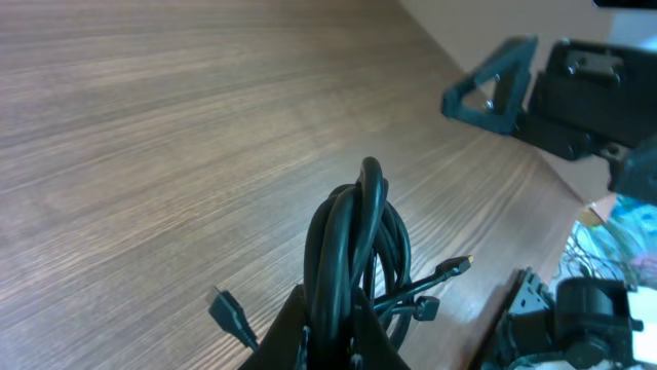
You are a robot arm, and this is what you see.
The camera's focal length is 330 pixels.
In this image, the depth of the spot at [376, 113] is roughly 620 millimetres.
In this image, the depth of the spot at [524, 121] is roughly 235 millimetres.
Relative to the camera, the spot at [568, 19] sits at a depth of 708 millimetres.
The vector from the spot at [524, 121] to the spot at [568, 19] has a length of 680 millimetres.
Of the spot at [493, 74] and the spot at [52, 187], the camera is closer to the spot at [493, 74].
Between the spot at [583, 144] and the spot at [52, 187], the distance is 453 millimetres.
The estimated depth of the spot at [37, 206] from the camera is 314 millimetres.
